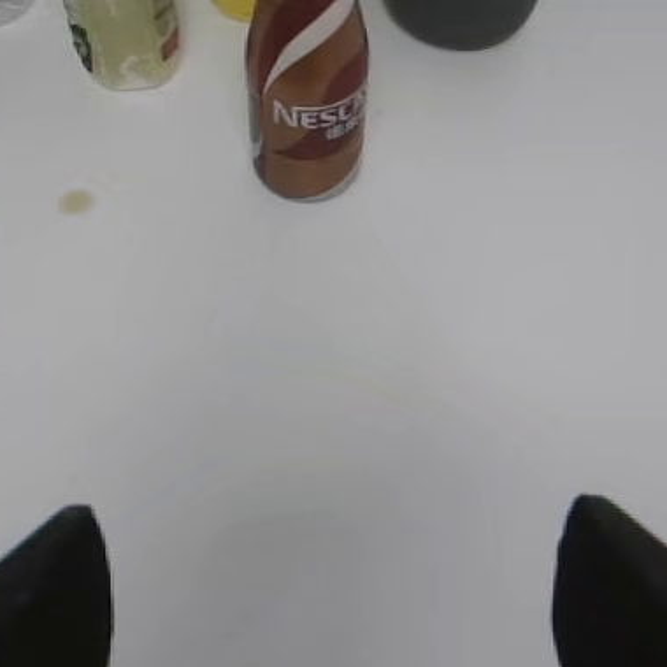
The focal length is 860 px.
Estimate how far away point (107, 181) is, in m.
0.43
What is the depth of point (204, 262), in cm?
41.2
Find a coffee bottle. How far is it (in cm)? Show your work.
Pixel: (306, 44)
Edges: (250, 100), (364, 100)
Size in the image = 364 − 250 = 114 px
Actual size ≈ 5.1 cm
Distance = focal length × actual size / size in the image = 860 × 5.1 / 114 = 38.5 cm
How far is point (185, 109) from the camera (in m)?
0.46
